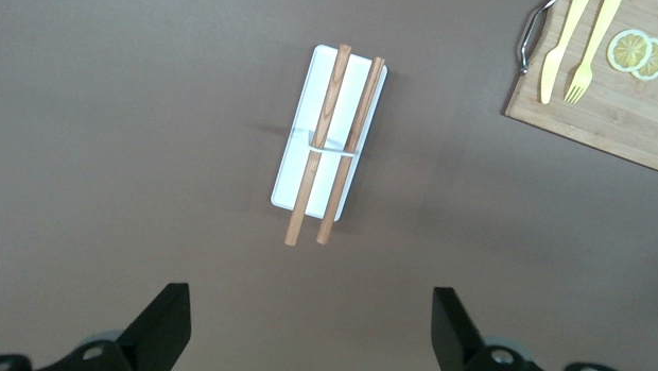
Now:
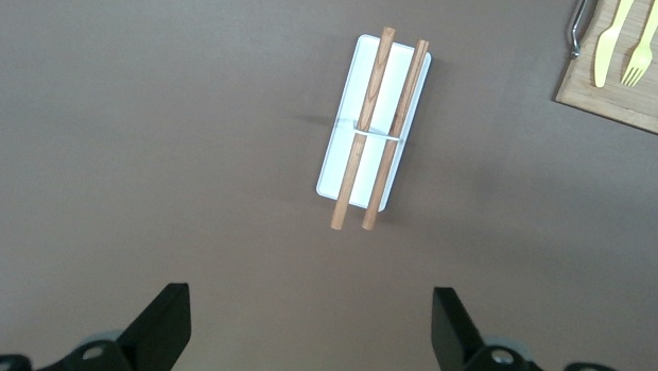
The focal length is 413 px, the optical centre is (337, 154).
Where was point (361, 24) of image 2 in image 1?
[318, 34]
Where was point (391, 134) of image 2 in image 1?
[346, 150]
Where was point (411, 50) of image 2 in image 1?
[367, 63]
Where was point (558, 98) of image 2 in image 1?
[507, 112]
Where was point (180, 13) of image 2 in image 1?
[127, 14]
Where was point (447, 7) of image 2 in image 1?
[403, 20]
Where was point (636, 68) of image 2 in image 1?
[578, 87]
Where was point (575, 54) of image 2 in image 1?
[524, 71]
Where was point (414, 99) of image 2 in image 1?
[369, 114]
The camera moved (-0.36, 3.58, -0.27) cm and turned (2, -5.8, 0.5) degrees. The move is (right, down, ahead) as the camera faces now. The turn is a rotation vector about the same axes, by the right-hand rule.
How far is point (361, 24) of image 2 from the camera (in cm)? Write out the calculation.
Match in image 1: (318, 34)
Lens distortion: small
Without the rotation = (318, 34) rotated by (-2, 5.8, -0.5) degrees = (359, 49)
Shift in y = 49 - 24 = 25 px
Pixels from centre = 49 - 154 = -105 px
Depth = (focal length * move down - pixels from centre * move ahead) / shift = (413 * 3.58 - (-105) * (-0.27)) / 25 = (1478.54 - 28.35) / 25 = 1450.19 / 25 = 58.0 cm
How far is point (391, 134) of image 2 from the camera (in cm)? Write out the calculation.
Match in image 1: (346, 150)
Lens distortion: small
Without the rotation = (346, 150) rotated by (-2, 5.8, -0.5) degrees = (388, 164)
Shift in y = 164 - 134 = 30 px
Pixels from centre = 164 - 154 = 10 px
Depth = (focal length * move down - pixels from centre * move ahead) / shift = (413 * 3.58 - 10 * (-0.27)) / 30 = (1478.54 - (-2.7)) / 30 = 1481.24 / 30 = 49.4 cm
